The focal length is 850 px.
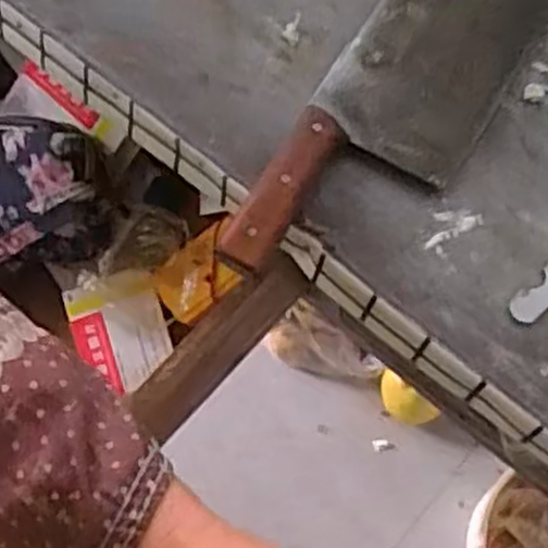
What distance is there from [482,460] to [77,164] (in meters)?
0.831

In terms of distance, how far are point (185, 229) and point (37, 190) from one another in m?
0.120

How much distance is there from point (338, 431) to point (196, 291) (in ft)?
2.172

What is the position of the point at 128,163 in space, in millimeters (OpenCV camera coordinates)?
(-120, -91, 716)

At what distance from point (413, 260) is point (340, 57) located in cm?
14.6

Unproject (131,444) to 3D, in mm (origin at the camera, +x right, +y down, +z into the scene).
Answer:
(-50, 60, 298)

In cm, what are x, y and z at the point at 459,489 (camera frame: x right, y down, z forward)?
(28.1, 32.7, 126.6)

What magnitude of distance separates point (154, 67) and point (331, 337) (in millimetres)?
781

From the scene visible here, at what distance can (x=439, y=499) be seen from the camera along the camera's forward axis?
1271mm

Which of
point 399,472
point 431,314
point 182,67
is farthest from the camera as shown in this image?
point 399,472

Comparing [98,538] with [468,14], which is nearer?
[98,538]

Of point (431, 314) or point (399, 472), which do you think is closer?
point (431, 314)

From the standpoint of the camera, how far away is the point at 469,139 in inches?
21.50

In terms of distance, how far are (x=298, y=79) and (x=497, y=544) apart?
29.91 inches

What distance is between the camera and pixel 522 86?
555mm

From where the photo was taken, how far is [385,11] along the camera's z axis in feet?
1.886

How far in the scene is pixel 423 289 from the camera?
0.517 meters

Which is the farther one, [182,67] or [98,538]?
[182,67]

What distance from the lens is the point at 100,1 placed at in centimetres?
60.4

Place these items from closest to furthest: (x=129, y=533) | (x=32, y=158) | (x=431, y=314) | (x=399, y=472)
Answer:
1. (x=129, y=533)
2. (x=431, y=314)
3. (x=32, y=158)
4. (x=399, y=472)

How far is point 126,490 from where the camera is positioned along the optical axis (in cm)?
28.4

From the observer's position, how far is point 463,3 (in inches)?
22.86

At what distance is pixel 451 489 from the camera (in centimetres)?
126.9
